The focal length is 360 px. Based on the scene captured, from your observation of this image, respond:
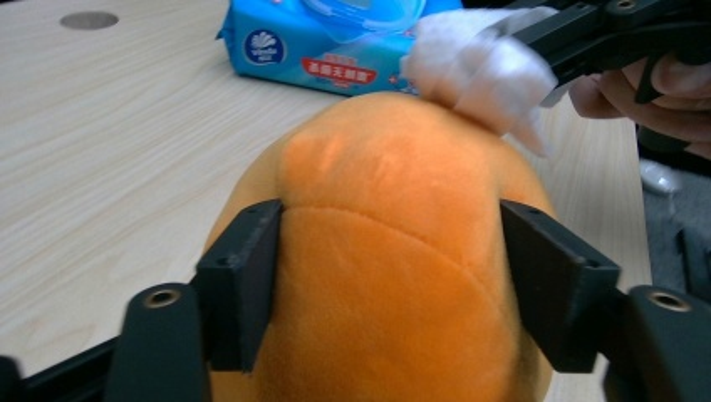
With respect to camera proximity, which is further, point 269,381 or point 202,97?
point 202,97

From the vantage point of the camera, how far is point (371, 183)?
0.263 ft

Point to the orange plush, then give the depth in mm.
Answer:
(394,277), 76 mm

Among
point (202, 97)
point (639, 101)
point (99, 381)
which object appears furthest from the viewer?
point (202, 97)

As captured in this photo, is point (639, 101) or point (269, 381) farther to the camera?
point (639, 101)

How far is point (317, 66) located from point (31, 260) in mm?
218

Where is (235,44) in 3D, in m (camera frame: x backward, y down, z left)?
(-0.290, -0.125, 0.095)

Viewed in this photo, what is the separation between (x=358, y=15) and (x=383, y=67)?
5.2 cm

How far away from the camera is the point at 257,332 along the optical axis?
0.07 m

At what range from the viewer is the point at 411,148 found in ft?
0.27

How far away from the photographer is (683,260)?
43.86 inches

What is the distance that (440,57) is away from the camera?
10.7 centimetres

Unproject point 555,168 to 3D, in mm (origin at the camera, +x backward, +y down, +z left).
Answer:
(-276, -25, -155)

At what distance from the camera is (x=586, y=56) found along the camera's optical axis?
112 mm

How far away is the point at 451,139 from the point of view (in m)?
0.09

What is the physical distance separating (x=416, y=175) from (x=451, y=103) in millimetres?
33

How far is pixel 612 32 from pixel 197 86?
28.1 cm

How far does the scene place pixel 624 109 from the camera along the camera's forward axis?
17.3cm

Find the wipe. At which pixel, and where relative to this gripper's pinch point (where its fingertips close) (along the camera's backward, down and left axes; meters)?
(477, 71), offset (0.009, -0.044, -0.024)
